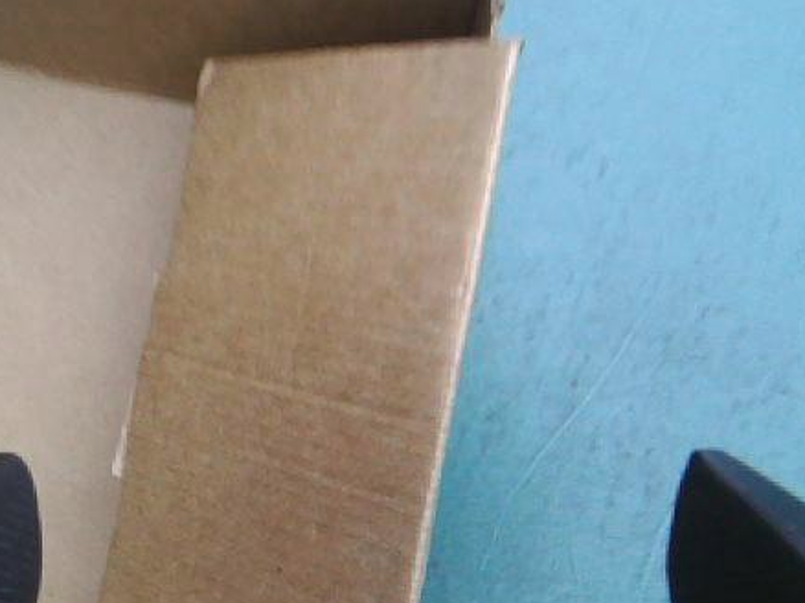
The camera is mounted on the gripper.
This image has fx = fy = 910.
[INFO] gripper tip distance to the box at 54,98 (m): 0.240
